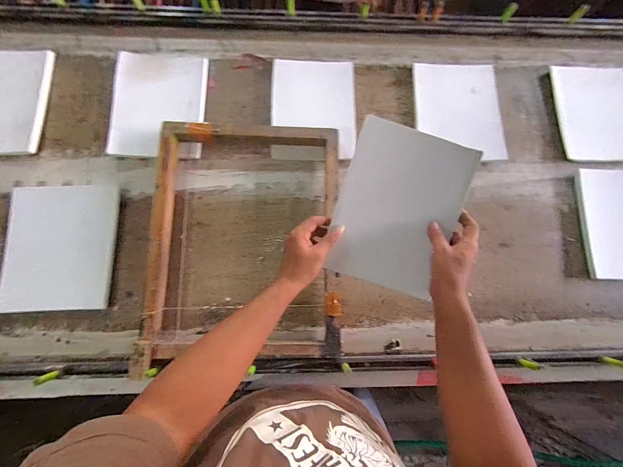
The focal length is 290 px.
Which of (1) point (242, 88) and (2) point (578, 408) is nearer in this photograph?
(1) point (242, 88)

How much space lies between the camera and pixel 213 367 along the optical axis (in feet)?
1.205

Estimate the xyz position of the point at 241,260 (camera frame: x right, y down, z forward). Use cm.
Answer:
(-15.6, 6.0, 64.2)

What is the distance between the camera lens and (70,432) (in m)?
0.293

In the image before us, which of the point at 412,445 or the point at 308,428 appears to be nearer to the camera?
the point at 308,428

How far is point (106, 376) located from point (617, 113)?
1341mm

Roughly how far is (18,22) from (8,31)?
38 millimetres

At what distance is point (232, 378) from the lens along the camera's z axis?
39.4 centimetres

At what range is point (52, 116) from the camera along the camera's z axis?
66.4 centimetres

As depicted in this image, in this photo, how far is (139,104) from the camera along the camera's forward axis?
0.661m

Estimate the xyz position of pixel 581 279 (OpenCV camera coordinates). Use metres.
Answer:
(0.619, 0.106, 0.661)

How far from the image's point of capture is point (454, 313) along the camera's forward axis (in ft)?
1.397

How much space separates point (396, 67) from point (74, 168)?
808mm

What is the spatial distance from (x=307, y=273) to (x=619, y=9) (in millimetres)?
1731

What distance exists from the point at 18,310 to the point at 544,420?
1504mm

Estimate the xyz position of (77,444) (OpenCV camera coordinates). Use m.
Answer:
(-0.224, 0.202, 0.276)

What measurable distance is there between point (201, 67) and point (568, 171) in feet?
3.002

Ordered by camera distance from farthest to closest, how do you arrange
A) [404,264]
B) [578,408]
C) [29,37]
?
1. [578,408]
2. [29,37]
3. [404,264]

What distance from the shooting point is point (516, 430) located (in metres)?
0.356

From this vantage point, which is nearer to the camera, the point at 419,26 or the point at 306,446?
the point at 306,446

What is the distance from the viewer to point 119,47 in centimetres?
73.1

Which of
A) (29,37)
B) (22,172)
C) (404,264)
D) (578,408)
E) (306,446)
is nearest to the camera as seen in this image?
(306,446)

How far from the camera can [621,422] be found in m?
1.007
